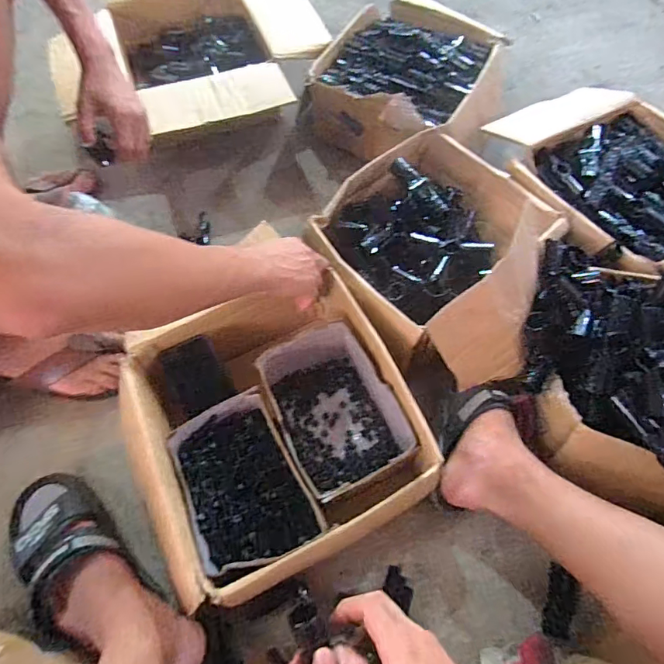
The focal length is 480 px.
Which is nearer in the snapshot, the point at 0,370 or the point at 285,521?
the point at 285,521

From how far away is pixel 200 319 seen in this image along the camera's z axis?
0.671m

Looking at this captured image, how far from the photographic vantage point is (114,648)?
497mm

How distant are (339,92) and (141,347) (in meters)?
0.595

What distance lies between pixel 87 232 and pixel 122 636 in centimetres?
41.0

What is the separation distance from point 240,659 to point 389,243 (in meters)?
0.581

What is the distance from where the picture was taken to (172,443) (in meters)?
0.602

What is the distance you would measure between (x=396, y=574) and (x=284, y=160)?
2.546 feet

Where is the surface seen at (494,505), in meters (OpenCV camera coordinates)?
(0.195, 0.207, 0.565)

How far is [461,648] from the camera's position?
1.889 ft

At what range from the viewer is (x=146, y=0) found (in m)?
1.039

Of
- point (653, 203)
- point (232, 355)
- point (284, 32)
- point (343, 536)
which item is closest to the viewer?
point (343, 536)

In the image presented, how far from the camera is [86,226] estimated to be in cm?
35.2

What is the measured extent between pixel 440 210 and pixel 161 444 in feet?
1.724

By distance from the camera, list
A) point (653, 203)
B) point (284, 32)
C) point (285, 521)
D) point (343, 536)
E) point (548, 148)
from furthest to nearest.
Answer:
point (284, 32), point (548, 148), point (653, 203), point (285, 521), point (343, 536)

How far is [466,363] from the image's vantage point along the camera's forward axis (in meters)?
0.612

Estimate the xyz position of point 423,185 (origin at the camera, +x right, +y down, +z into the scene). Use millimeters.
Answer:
(149, -237, 755)

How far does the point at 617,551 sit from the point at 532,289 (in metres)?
0.333

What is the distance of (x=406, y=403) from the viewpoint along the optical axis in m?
0.588

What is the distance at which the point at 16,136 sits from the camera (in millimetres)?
1004

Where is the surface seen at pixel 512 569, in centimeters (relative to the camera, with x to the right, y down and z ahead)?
(23.4, 30.7, 61.1)

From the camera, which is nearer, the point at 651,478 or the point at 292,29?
the point at 651,478

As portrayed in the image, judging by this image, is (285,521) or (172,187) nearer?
(285,521)
